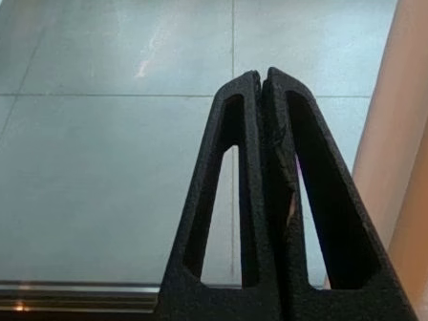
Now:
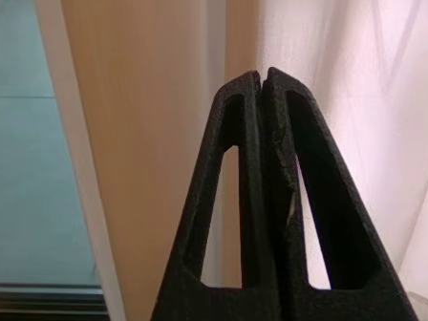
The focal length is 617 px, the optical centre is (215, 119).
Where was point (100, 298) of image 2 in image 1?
hidden
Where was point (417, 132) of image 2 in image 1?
out of view
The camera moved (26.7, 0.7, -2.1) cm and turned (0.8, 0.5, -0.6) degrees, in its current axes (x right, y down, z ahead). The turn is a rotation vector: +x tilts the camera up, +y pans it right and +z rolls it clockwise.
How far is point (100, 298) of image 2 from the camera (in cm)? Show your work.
In image 1: hidden, so can't triangulate
Depth by eye ~ 110.2 cm
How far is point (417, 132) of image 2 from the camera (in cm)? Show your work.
In image 1: out of view, so can't triangulate
Depth by eye ~ 74.9 cm
